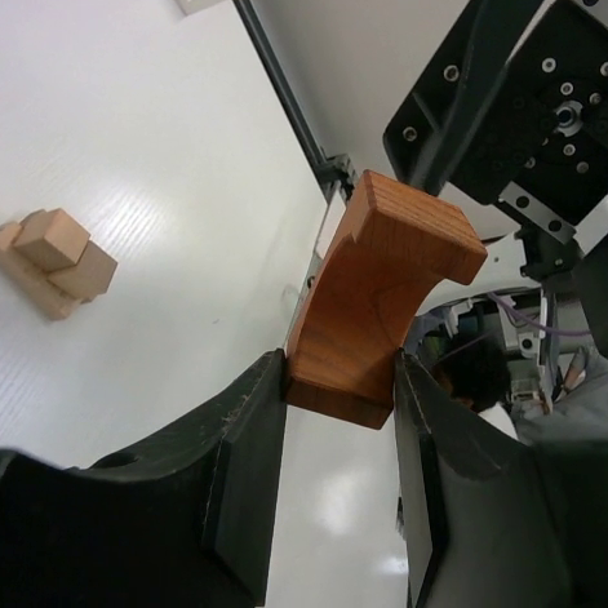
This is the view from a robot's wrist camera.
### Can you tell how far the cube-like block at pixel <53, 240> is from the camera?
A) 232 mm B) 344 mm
B)

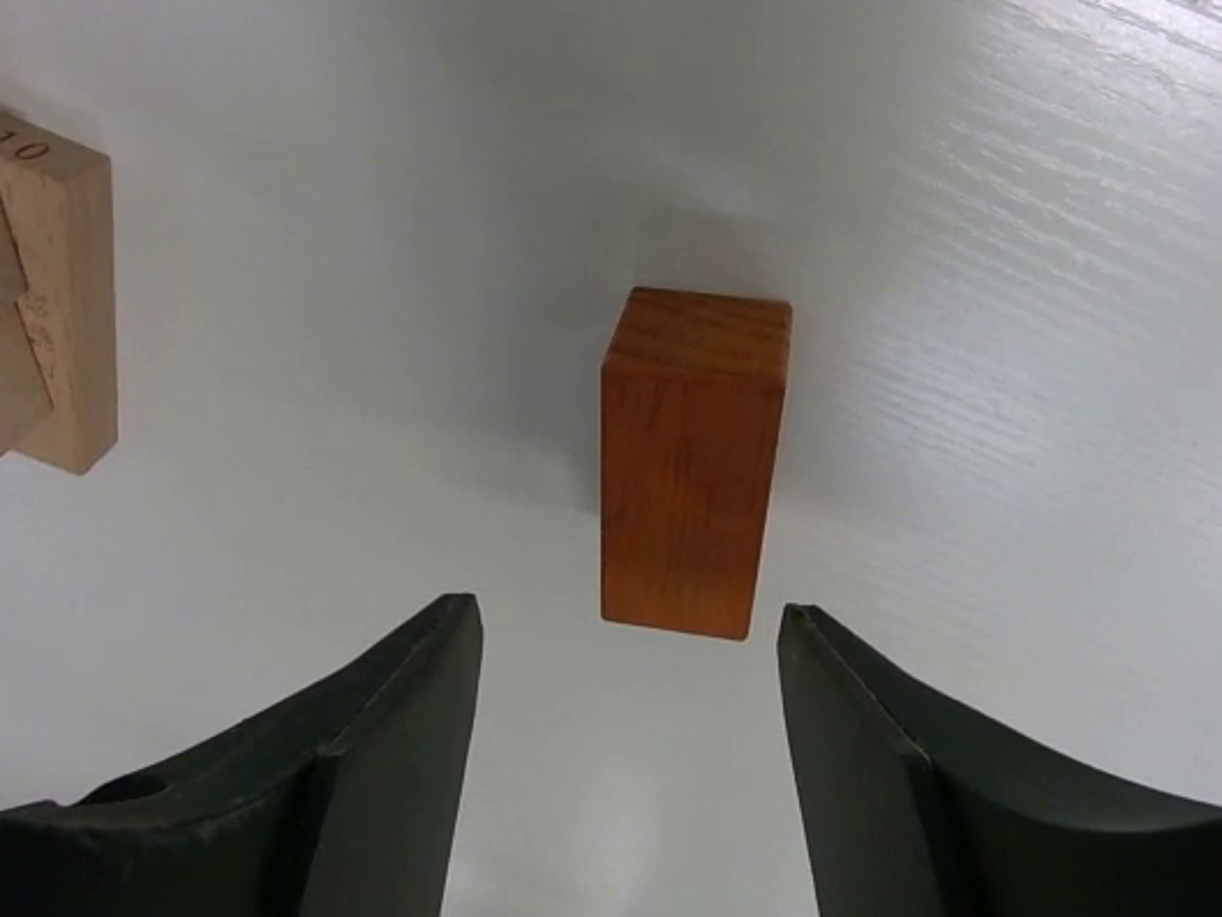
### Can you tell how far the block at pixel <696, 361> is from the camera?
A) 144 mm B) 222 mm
A)

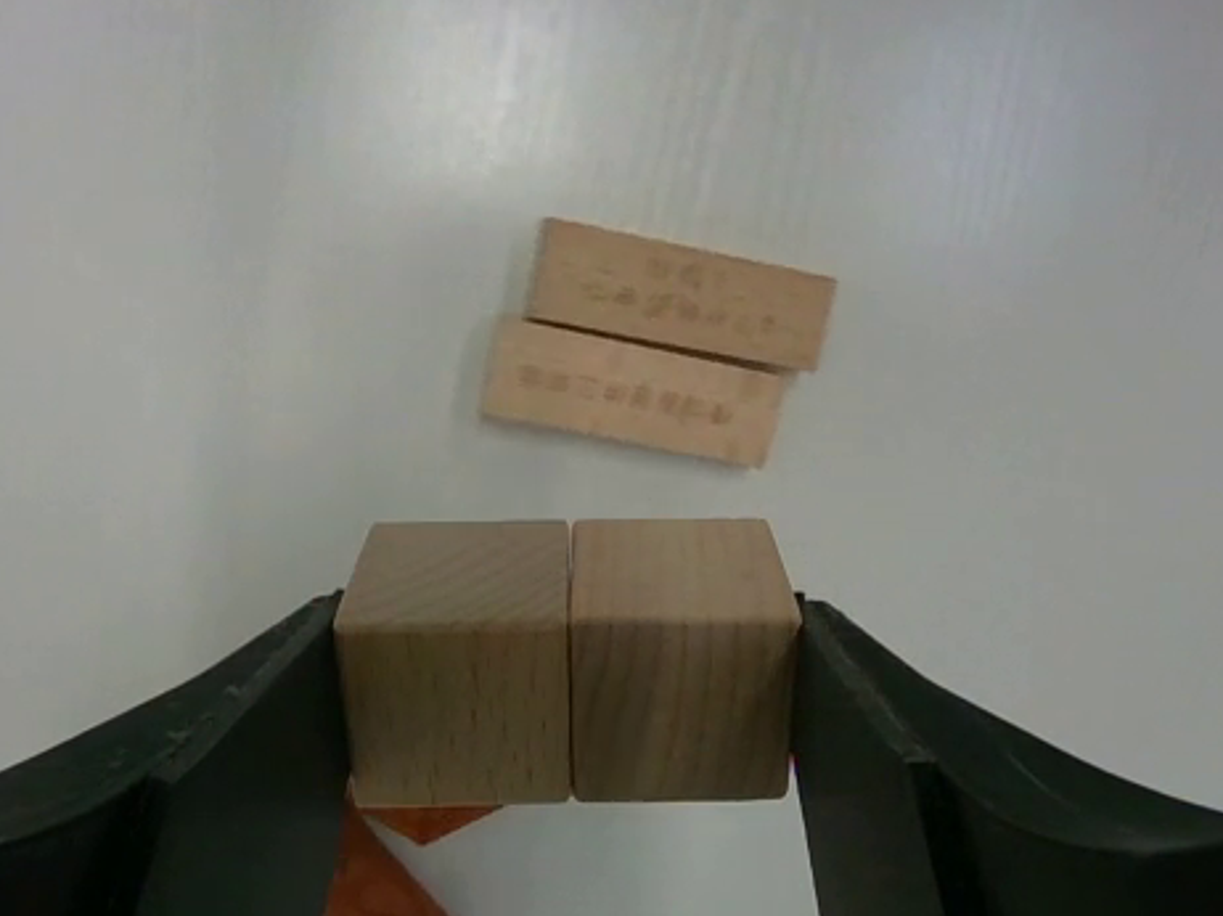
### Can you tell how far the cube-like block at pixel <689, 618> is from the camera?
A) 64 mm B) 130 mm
B)

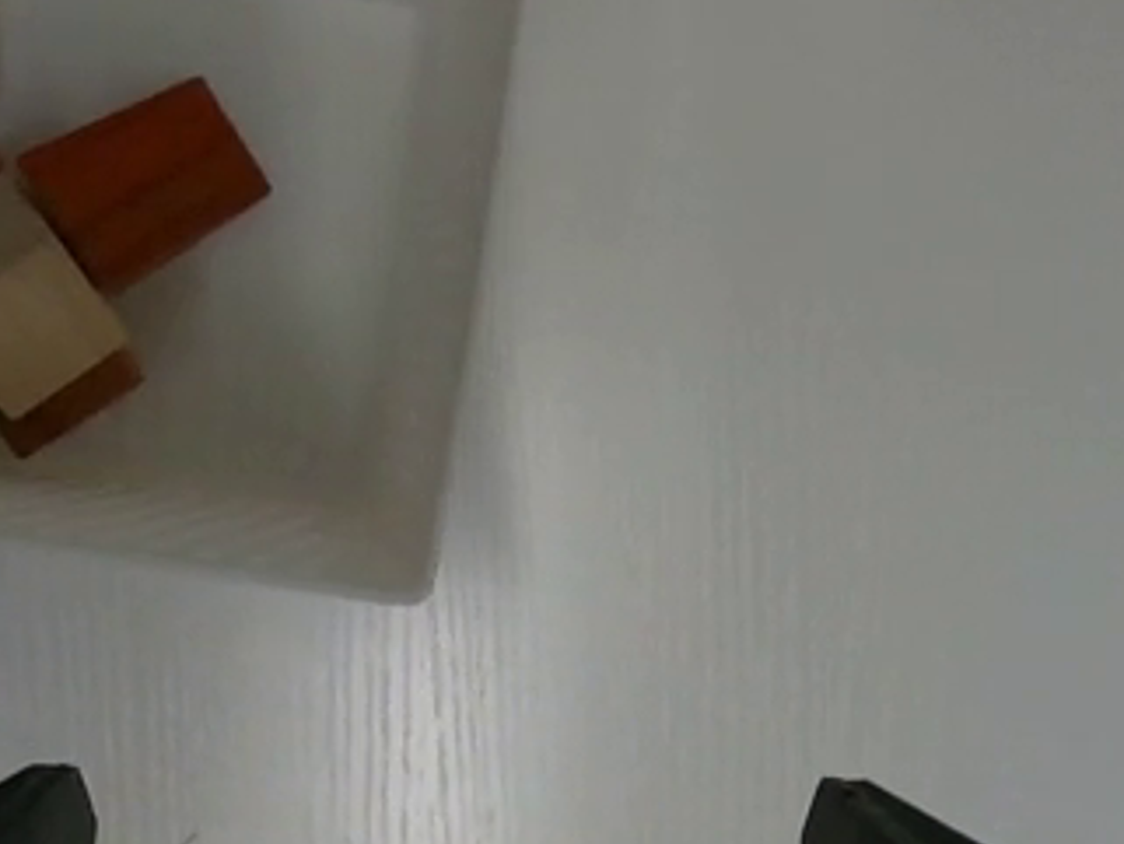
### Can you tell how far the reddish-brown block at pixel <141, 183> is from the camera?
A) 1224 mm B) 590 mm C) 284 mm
C)

